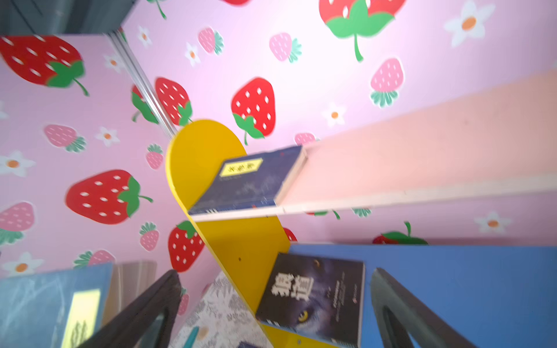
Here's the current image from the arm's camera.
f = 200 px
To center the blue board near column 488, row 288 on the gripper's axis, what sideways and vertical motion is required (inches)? 12.9 in to the right and 7.7 in down to line up with the blue board near column 488, row 288.
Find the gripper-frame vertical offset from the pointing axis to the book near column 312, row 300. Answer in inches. For the arm to point straight at the book near column 312, row 300, its up/down shift in the gripper frame is 11.9 in down.
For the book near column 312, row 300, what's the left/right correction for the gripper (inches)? From here, 3.0 in to the right.
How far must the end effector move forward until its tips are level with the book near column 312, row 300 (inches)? 6.8 in along the approach axis.
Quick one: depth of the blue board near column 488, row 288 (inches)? It's 11.7 in away.
